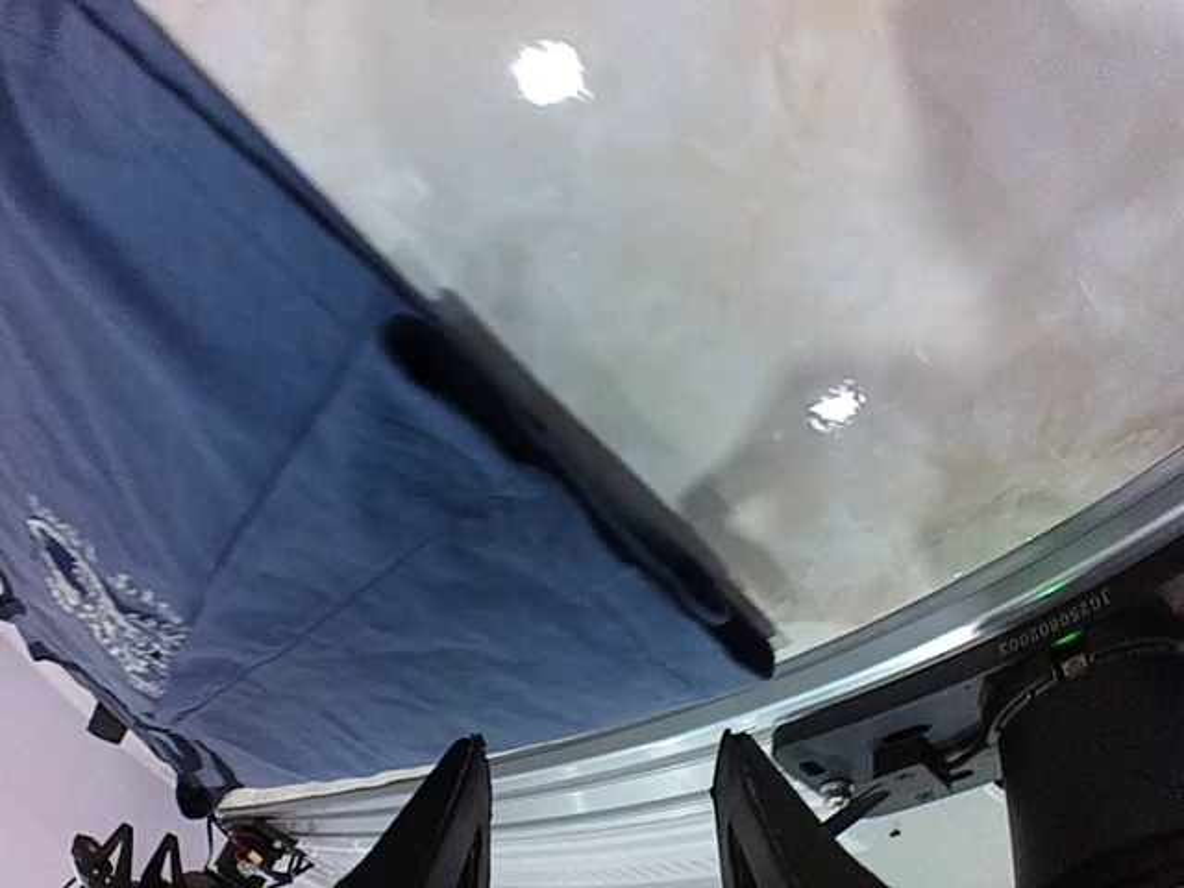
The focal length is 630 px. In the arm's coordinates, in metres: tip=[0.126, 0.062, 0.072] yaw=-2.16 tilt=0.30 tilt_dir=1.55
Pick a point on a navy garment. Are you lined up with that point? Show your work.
Navy garment: at (289, 535)
Where the gripper would land: (670, 512)
Gap right in the image ≈ -0.119 m
Gap up in the image ≈ -0.031 m
Image right, in the arm's axes = (cos(yaw), sin(yaw)) = (cos(-2.16), sin(-2.16)) = (-0.556, -0.831)
Image up, in the arm's axes = (-sin(yaw), cos(yaw)) = (0.831, -0.556)
Move = gap right × image right + gap up × image up = -0.119 × (-0.556, -0.831) + (-0.031) × (0.831, -0.556) = (0.040, 0.116) m
Target = tip + move = (0.126, 0.062) + (0.040, 0.116) = (0.166, 0.178) m
Distance to move = √(0.040² + 0.116²) = 0.123 m
Lined up (within 0.02 m)? 0.123 ≥ 0.02, so no
